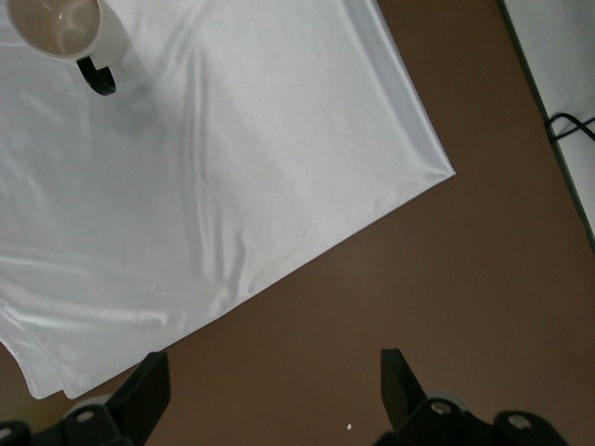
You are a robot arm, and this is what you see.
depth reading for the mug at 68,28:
445 mm.
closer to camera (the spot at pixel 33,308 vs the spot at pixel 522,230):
The spot at pixel 33,308.
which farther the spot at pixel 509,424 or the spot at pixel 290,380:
The spot at pixel 290,380.
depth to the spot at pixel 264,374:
578 mm.
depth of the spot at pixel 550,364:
648 mm.
